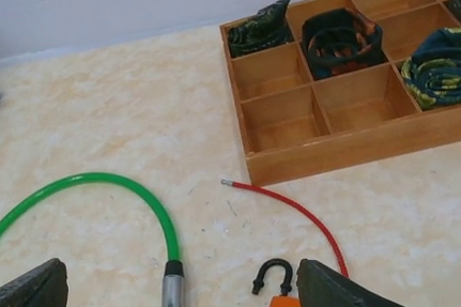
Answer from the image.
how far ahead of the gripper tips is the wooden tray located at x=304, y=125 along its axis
30.8 cm along the approach axis.

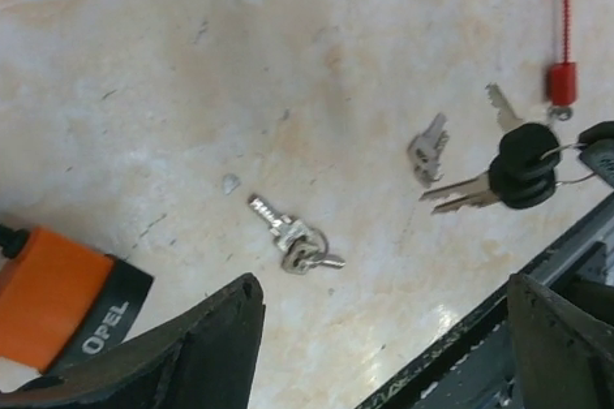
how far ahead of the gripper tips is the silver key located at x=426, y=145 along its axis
16.4 cm along the approach axis.

